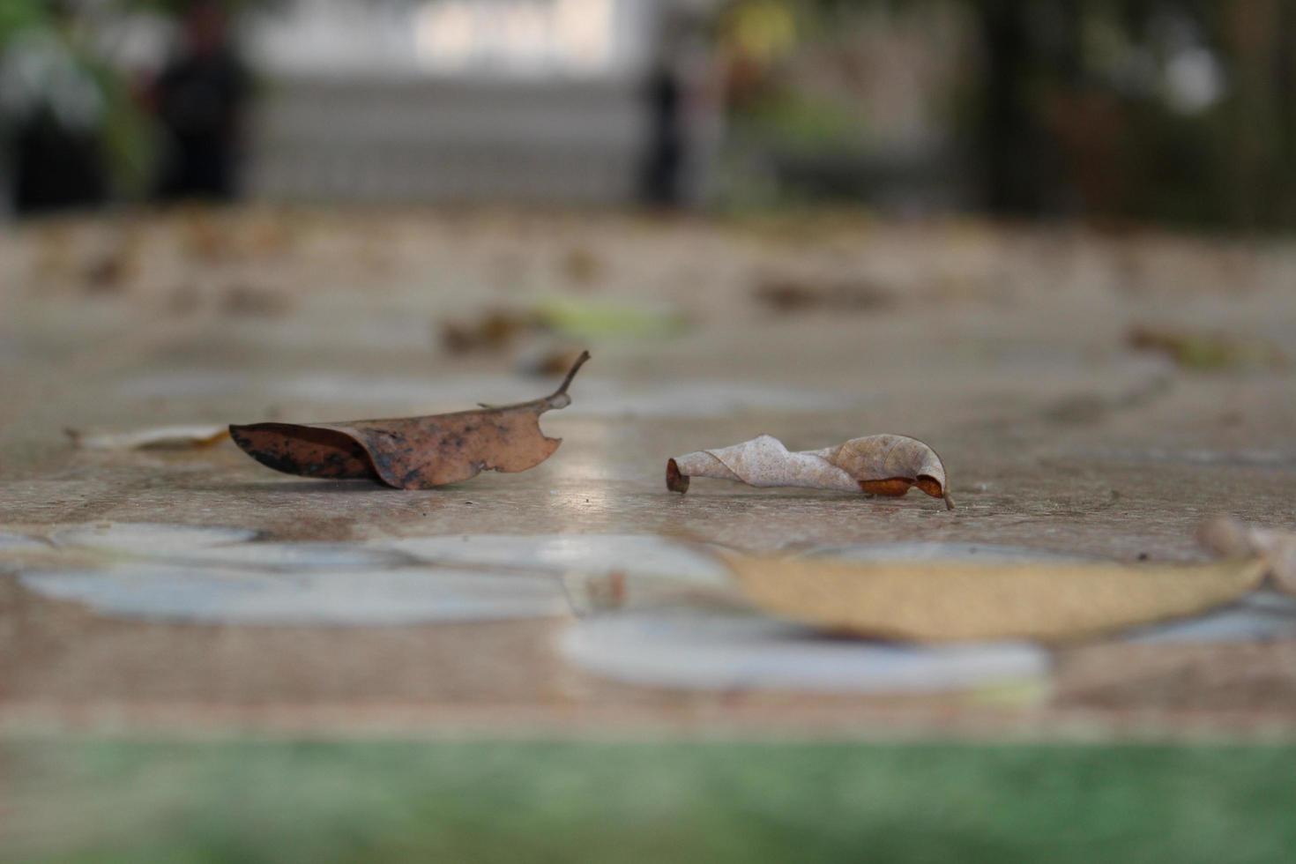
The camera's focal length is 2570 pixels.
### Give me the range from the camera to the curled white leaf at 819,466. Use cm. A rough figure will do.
48 centimeters

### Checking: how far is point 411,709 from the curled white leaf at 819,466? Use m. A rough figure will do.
0.17 meters

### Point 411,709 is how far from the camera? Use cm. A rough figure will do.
32 centimeters

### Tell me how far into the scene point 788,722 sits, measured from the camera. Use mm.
320 millimeters

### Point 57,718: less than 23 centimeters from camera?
nope

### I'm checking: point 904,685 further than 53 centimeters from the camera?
nope

